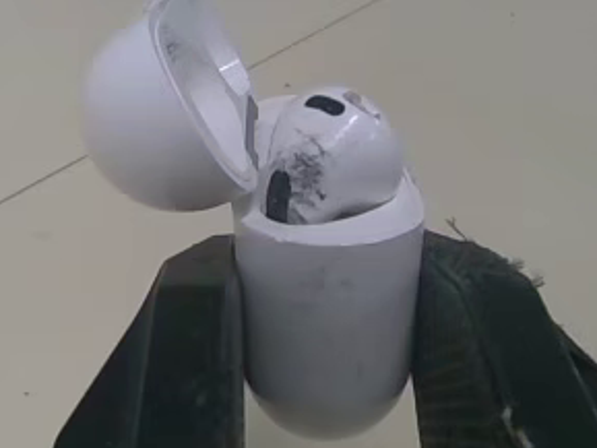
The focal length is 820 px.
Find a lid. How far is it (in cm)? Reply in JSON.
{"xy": [168, 96], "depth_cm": 7.3}
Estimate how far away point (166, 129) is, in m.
0.074
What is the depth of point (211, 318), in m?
0.072
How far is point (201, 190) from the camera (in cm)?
7.8
